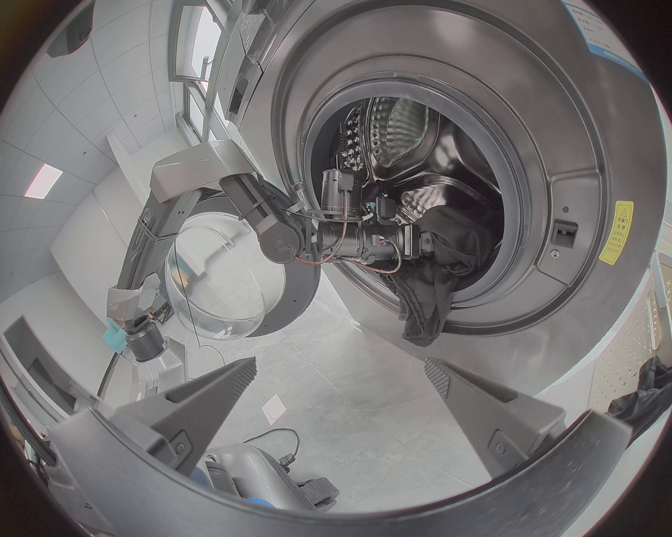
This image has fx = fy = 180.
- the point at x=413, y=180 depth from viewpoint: 445 mm
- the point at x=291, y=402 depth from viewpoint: 533 mm
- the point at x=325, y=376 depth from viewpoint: 566 mm
